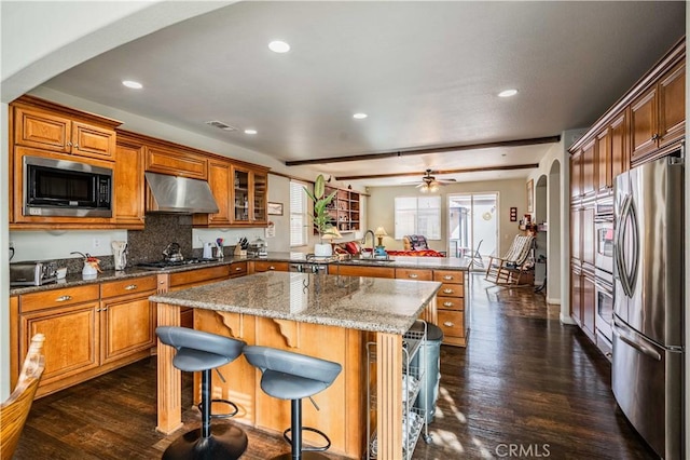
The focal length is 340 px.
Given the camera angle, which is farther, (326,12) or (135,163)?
(135,163)

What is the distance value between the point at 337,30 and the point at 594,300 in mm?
3425

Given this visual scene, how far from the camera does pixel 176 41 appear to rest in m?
2.29

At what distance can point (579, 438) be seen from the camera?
2123 mm

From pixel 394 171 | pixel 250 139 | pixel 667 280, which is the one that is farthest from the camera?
pixel 394 171

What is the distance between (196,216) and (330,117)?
7.23 feet

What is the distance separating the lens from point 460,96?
332 centimetres

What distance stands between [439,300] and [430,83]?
89.1 inches

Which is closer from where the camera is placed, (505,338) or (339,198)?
(505,338)

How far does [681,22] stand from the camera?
2107 millimetres

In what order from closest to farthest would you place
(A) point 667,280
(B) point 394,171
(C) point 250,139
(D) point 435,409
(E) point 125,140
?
1. (A) point 667,280
2. (D) point 435,409
3. (E) point 125,140
4. (C) point 250,139
5. (B) point 394,171

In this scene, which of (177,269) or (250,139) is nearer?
(177,269)

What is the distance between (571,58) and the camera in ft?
8.43

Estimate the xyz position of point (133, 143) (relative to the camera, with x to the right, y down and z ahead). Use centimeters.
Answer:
(-219, -90, 352)

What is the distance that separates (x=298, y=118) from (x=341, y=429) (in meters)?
3.19

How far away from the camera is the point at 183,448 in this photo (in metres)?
1.99

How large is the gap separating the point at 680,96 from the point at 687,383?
162 centimetres

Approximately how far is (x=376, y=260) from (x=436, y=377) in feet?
6.76

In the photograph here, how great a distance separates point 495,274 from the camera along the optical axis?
8609 mm

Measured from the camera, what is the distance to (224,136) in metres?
4.86

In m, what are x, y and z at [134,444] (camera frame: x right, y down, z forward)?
(-1.29, 1.31, 2.09)

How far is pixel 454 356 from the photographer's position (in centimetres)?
347

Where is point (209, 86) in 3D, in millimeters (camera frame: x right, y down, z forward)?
(-1219, -1287, 3066)
